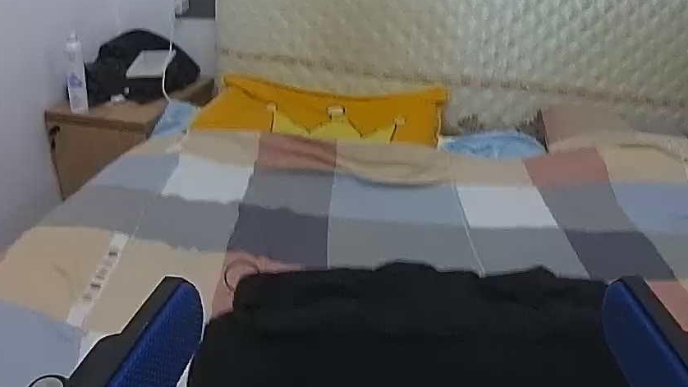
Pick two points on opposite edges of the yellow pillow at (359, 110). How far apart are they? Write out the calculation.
Actual size ≈ 60.2 cm
Edge pixels: (211, 101), (440, 116)
Apparent size = sqrt((440 - 211)^2 + (116 - 101)^2) = 229 px
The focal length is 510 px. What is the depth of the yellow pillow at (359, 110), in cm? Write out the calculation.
Distance from the camera = focal length * actual size / apparent size = 510 * 60.2 / 229 = 134.1 cm
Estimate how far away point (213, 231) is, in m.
0.84
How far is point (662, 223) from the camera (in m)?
0.97
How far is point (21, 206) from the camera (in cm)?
115.6
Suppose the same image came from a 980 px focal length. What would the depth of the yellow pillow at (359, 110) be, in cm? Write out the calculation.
Distance from the camera = focal length * actual size / apparent size = 980 * 60.2 / 229 = 257.6 cm
